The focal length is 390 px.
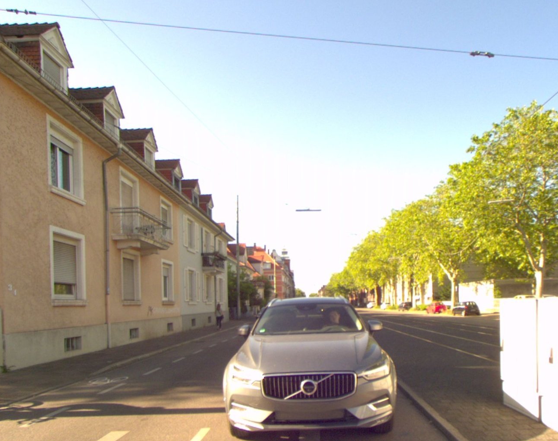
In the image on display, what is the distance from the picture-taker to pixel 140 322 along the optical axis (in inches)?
657

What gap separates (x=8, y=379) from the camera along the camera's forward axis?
29.5 ft

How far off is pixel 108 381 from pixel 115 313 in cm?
615

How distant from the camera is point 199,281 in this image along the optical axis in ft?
84.8

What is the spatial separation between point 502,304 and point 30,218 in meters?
40.2

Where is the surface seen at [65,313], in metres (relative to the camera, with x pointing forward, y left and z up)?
(11.82, 6.33, -2.80)

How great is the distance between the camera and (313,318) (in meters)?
5.44

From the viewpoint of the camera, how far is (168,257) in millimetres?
20799

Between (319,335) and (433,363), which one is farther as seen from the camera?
(433,363)

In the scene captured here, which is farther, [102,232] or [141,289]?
[141,289]

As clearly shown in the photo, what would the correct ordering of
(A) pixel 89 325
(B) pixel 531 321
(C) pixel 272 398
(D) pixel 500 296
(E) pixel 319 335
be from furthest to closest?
(D) pixel 500 296
(A) pixel 89 325
(E) pixel 319 335
(B) pixel 531 321
(C) pixel 272 398

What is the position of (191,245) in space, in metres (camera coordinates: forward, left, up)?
(25.50, 5.48, -1.70)

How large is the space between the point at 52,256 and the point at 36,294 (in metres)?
1.48

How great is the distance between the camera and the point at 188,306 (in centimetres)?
2328

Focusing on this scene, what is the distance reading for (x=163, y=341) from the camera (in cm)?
1735

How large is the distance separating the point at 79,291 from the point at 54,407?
667 cm

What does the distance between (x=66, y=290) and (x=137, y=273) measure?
14.2 ft

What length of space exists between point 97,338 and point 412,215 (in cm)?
4256

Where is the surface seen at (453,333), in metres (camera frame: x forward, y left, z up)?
(16.28, -7.76, -4.92)

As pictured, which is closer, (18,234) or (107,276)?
(18,234)

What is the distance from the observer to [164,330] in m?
19.1

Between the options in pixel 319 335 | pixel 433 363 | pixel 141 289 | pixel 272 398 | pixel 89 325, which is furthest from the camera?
pixel 141 289

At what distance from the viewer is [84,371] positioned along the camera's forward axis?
32.6 ft
